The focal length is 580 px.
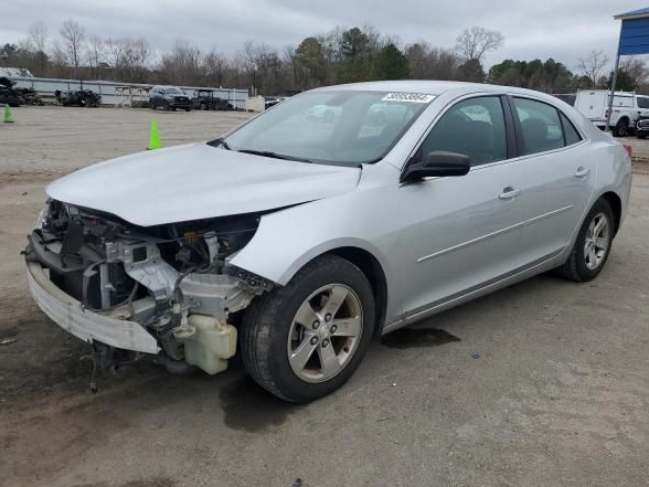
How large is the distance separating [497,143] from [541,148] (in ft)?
1.88

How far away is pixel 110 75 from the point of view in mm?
79525

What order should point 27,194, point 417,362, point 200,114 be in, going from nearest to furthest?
1. point 417,362
2. point 27,194
3. point 200,114

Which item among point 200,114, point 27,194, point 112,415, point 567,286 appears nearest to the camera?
point 112,415

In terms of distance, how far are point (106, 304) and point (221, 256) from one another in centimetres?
57

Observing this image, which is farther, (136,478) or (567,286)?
(567,286)

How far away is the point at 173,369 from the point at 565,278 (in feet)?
12.4

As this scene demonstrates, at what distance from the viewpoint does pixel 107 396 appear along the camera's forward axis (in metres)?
3.13

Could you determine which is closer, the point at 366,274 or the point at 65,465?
the point at 65,465

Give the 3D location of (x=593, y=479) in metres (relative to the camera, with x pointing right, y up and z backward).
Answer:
(1.20, -1.06, -2.55)

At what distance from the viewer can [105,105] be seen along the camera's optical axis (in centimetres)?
4609

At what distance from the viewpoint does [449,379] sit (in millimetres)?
3413

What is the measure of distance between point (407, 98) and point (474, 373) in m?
1.79

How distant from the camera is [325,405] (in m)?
3.09

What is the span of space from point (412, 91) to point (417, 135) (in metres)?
0.56

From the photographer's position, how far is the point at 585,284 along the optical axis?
16.9ft

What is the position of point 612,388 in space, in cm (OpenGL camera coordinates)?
(169, -85, -336)

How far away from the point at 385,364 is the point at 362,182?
1.18 meters

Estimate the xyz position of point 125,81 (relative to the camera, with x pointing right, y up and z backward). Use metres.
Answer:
(-26.50, 21.59, -77.22)

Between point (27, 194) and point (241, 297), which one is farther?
point (27, 194)

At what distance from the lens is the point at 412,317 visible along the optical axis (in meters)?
3.51

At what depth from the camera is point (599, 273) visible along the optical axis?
17.8ft

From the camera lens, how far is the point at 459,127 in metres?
3.73
